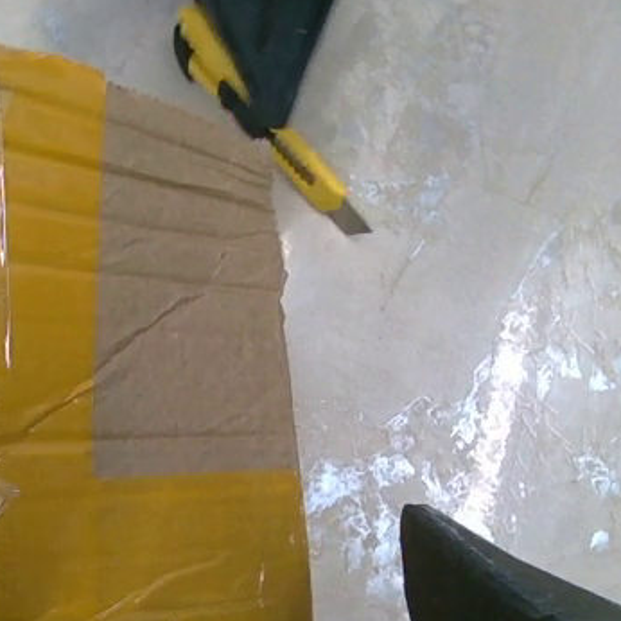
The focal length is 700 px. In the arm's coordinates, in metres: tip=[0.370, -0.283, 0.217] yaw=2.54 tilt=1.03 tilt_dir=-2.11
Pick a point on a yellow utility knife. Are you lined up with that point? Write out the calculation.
Yellow utility knife: at (203, 56)
Where the gripper would land, going straight down: (200, 519)
Offset right in the picture ≈ -0.020 m
Offset up in the picture ≈ 0.238 m
Picture right, in the arm's axes = (cos(yaw), sin(yaw)) = (cos(2.54), sin(2.54)) = (-0.824, 0.566)
Picture up, in the arm's axes = (-sin(yaw), cos(yaw)) = (-0.566, -0.824)
Move = offset right · picture right + offset up · picture up = -0.020 · (-0.824, 0.566) + 0.238 · (-0.566, -0.824) = (-0.118, -0.207) m
New position = tip + move = (0.370, -0.283) + (-0.118, -0.207) = (0.252, -0.490) m
Distance to move = √((-0.118)² + (-0.207)²) = 0.238 m
Lined up (within 0.02 m)? 0.238 ≥ 0.02, so no
